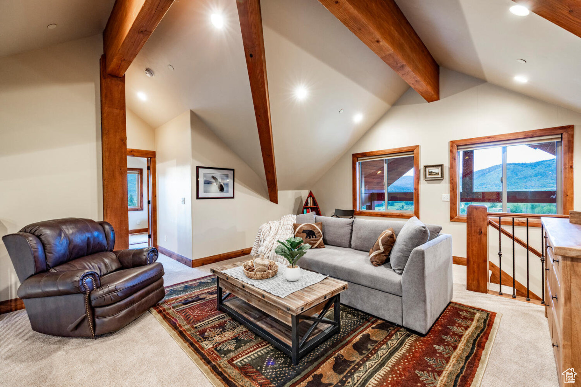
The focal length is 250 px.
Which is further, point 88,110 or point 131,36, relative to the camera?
point 88,110

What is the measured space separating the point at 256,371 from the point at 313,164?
3.98 metres

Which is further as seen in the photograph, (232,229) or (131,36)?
(232,229)

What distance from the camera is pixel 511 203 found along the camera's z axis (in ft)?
12.5

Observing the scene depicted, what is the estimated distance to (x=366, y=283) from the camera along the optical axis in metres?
2.45

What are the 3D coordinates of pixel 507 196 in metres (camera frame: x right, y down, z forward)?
(3.32, 0.04, 3.86)

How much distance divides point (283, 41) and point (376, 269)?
269 cm

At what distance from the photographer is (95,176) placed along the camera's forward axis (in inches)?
126

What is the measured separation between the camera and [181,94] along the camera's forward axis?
3914 mm

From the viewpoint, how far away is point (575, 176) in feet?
10.6

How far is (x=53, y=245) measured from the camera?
2346 millimetres

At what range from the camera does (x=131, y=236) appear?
7070 millimetres

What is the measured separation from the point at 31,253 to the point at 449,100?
18.6 ft

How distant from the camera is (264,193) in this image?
17.3ft

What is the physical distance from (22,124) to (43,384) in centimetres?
268

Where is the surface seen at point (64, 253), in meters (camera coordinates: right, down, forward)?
(-2.18, 0.58, 2.43)

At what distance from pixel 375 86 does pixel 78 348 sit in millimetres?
4735

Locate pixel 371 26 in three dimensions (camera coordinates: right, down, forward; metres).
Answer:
(0.73, -1.50, 2.27)

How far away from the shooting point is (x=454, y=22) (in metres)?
2.50

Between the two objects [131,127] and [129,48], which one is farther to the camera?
[131,127]

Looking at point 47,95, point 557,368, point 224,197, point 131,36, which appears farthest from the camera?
point 224,197

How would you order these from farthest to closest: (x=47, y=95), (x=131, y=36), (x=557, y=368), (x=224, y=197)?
(x=224, y=197) > (x=47, y=95) > (x=131, y=36) > (x=557, y=368)

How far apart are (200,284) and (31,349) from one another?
160cm
